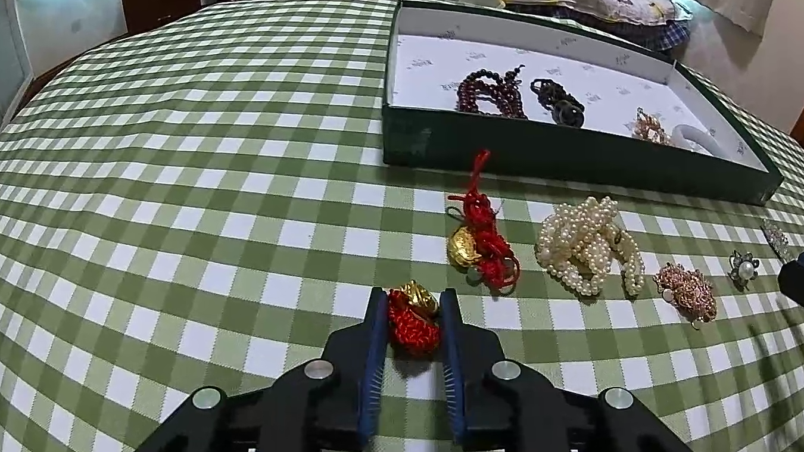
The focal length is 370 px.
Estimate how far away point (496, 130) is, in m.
0.172
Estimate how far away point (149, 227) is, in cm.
14.4
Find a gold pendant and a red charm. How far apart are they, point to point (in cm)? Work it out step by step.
Gold pendant: at (461, 248), depth ≈ 15.0 cm
Red charm: at (498, 267), depth ≈ 14.3 cm
Offset across the image ≈ 1.6 cm
Depth offset = 15.0 − 14.3 = 0.7 cm
Straight-line distance = √(offset across the image² + depth offset²) = √(1.6² + 0.7²) = 1.7 cm
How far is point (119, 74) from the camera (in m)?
0.259
